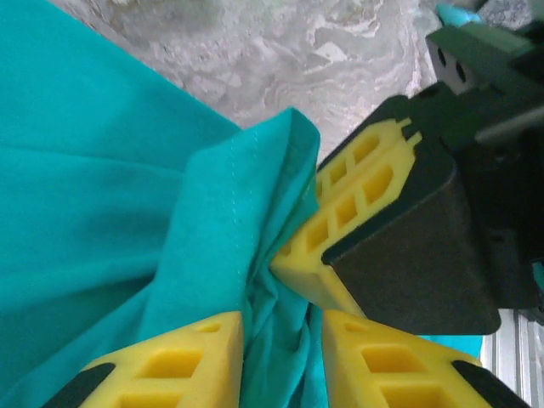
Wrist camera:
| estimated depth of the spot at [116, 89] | 167 mm |
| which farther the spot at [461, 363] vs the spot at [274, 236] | the spot at [274, 236] |
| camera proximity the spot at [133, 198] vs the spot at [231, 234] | the spot at [231, 234] |
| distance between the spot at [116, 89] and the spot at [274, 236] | 122 mm |
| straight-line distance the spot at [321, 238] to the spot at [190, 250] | 39 mm |
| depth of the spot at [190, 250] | 91 mm |
